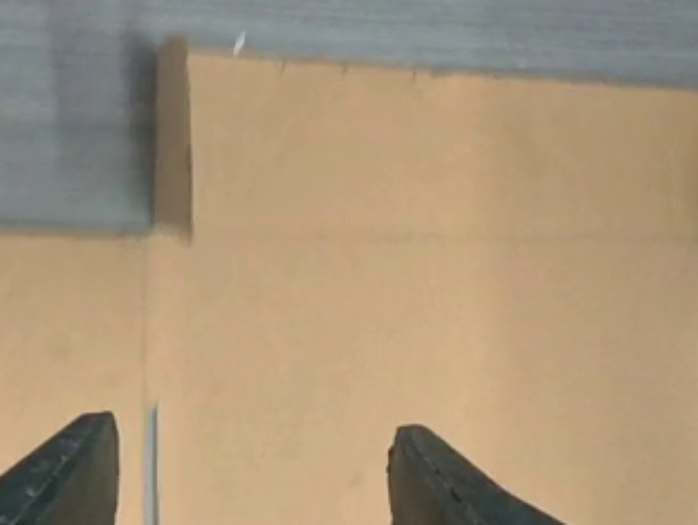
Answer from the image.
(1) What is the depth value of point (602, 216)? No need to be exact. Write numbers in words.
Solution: thirty-seven centimetres
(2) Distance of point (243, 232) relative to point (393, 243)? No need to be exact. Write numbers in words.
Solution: six centimetres
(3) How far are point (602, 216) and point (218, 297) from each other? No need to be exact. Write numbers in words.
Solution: sixteen centimetres
